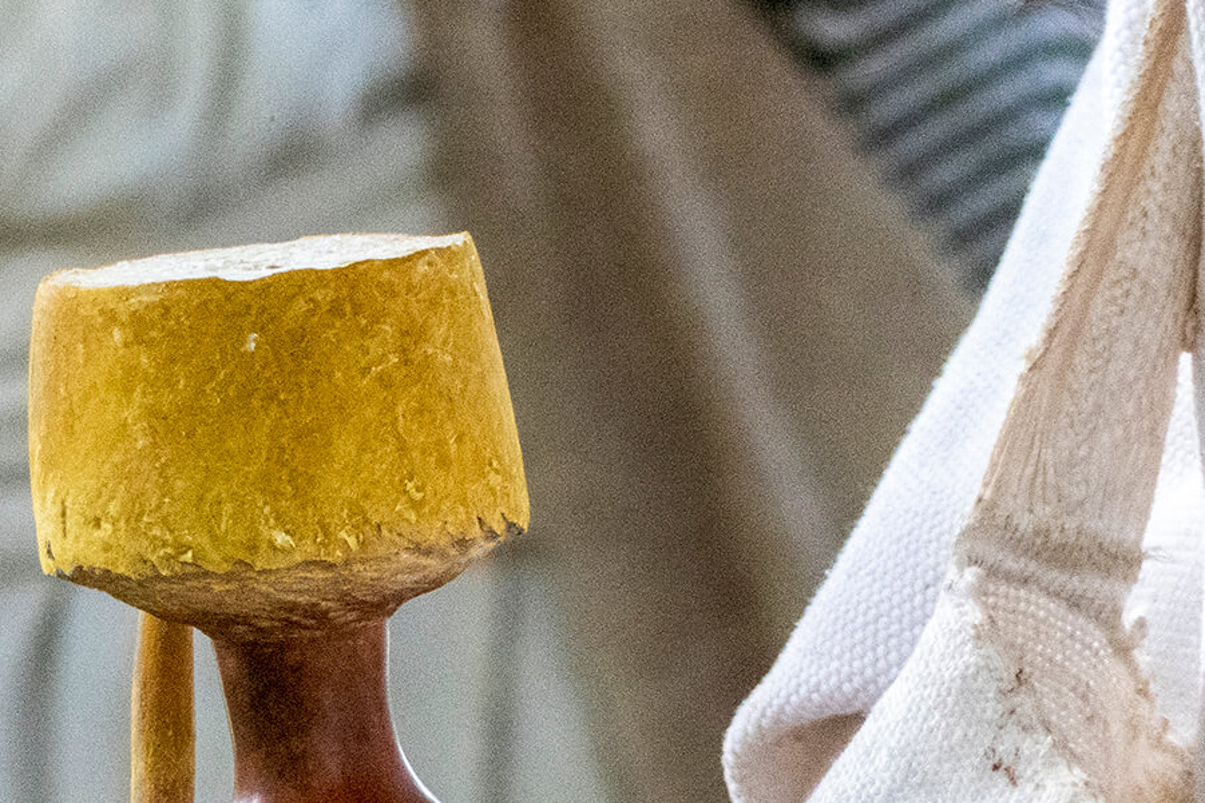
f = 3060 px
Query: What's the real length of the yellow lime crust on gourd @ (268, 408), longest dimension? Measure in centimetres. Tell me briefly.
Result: Roughly 8.0 cm.
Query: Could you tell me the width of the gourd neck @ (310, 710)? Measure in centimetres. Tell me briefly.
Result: I'd say 2.9 cm.
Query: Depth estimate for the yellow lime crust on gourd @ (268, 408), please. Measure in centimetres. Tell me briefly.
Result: Looks like 50.4 cm.
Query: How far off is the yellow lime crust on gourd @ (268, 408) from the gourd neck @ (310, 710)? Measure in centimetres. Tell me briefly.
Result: Just about 6.9 cm.
